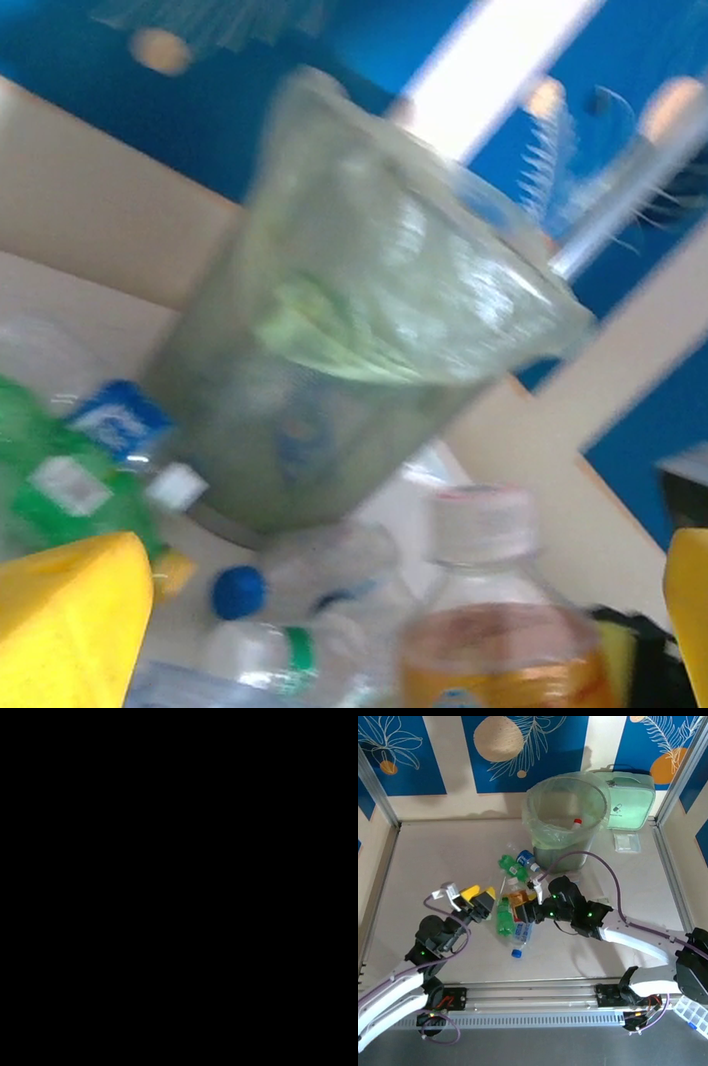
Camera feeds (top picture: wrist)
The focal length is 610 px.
- gripper aim correction toward the orange bottle at x=496, y=646: right by 1 inch; down by 3 inches
- the bin at x=366, y=369 lateral side vs the fingertips: left
- viewer distance to the bin at x=366, y=369: 15 inches
